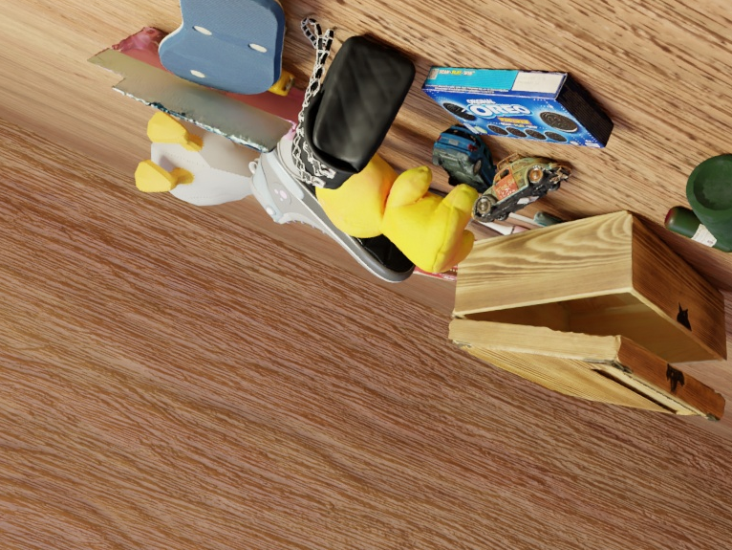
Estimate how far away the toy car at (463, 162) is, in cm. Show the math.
Edges: (441, 132), (488, 188)
Physical span across the view ≈ 7.7 cm
Apparent span = √((488 − 441)² + (188 − 132)²) = 73 px
Focal length ≈ 880 px
Distance = focal length × physical span ÷ apparent span = 880 × 7.7 ÷ 73 = 92.8 cm
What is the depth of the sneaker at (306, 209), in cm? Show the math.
Edges: (256, 158), (400, 282)
Physical span across the view ≈ 25.2 cm
Apparent span = √((400 − 256)² + (282 − 158)²) = 190 px
Distance = focal length × physical span ÷ apparent span = 880 × 25.2 ÷ 190 = 116.7 cm
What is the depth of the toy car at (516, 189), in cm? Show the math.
Edges: (474, 219), (566, 166)
Physical span across the view ≈ 10.9 cm
Apparent span = √((566 − 474)² + (219 − 166)²) = 106 px
Distance = focal length × physical span ÷ apparent span = 880 × 10.9 ÷ 106 = 90.5 cm
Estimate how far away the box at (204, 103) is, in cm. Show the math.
Edges: (97, 52), (287, 131)
Physical span across the view ≈ 22.3 cm
Apparent span = √((287 − 97)² + (131 − 52)²) = 206 px
Distance = focal length × physical span ÷ apparent span = 880 × 22.3 ÷ 206 = 95.3 cm
